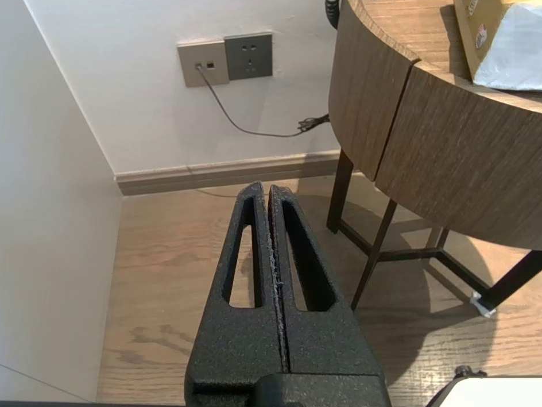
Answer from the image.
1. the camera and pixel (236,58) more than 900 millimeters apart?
No
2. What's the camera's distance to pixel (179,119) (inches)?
Roughly 31.7 inches
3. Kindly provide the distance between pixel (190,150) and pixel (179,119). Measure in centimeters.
Roughly 9.7 centimeters
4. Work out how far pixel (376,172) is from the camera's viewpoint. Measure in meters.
Roughly 0.415 meters
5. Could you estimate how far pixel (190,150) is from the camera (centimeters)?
Roughly 88.5 centimeters
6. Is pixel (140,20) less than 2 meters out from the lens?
Yes
